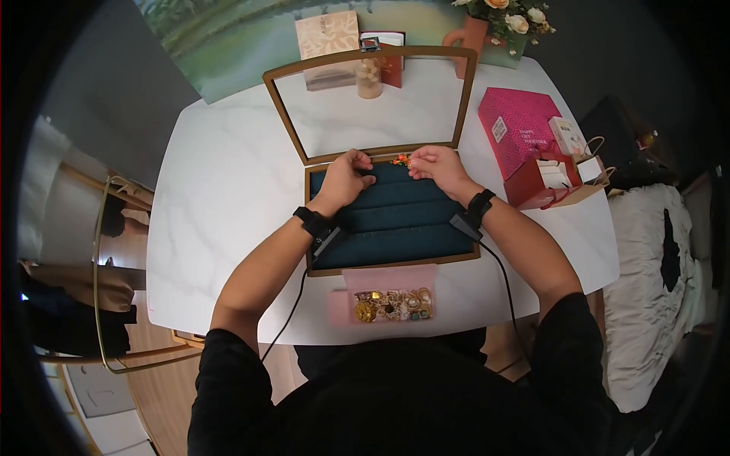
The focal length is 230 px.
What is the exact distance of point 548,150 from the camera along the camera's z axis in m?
0.382

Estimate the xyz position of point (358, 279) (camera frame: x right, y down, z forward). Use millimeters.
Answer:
(-29, 88, 460)

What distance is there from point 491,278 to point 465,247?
10.3 centimetres

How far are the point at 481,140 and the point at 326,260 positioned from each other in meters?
0.473

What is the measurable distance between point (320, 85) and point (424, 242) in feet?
1.725

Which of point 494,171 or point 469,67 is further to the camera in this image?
point 494,171

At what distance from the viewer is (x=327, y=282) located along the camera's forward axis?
0.457 metres

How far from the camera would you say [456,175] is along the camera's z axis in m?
0.408

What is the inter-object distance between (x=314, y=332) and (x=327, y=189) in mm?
291

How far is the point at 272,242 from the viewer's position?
34.9cm

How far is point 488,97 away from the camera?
0.443m

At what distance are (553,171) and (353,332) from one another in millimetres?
552

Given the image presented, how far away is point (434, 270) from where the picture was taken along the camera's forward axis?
45.4 centimetres

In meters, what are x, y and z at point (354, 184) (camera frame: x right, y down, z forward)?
(-0.034, -0.093, 0.419)

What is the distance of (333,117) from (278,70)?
10.94 inches

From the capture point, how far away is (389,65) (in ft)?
1.630

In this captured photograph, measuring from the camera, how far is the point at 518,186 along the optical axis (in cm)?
42.9

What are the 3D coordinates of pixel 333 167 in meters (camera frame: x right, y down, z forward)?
(-0.072, -0.126, 0.416)

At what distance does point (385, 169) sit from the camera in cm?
49.5
